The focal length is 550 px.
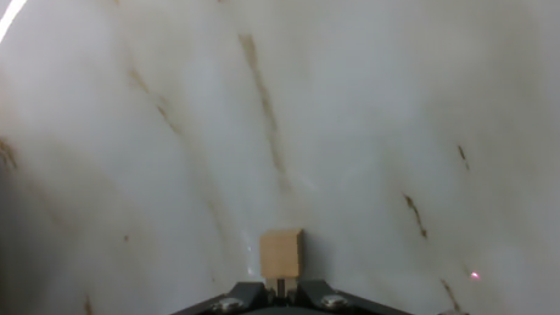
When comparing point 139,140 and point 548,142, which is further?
point 139,140

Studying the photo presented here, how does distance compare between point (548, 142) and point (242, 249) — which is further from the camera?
point (242, 249)

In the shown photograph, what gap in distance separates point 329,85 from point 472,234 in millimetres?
99

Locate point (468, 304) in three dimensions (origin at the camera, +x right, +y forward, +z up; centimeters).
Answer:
(9.0, 26.5, -7.0)

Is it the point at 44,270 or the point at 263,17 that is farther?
the point at 44,270

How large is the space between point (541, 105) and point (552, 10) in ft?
0.14

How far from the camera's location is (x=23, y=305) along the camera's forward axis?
31.0cm

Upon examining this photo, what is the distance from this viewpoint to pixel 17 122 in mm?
304

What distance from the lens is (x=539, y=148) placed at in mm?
254

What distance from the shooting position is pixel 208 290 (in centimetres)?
28.9

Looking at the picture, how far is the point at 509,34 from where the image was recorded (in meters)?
0.25

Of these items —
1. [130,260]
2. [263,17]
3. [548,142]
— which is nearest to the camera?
[548,142]

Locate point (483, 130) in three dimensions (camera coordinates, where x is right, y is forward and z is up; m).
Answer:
(0.097, 0.259, 0.013)

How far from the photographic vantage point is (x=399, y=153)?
266 millimetres

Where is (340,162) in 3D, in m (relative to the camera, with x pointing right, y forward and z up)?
(0.030, 0.272, -0.002)

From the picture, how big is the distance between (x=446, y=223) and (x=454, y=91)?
0.06 m

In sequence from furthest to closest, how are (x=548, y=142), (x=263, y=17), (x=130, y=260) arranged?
(x=130, y=260) > (x=263, y=17) > (x=548, y=142)

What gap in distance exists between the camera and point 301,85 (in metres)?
0.27

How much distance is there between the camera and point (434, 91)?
262mm

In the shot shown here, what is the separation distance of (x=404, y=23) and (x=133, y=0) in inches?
5.53

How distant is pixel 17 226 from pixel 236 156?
130 mm

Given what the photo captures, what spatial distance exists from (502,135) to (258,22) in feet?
0.43

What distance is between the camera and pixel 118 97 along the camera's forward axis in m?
0.29
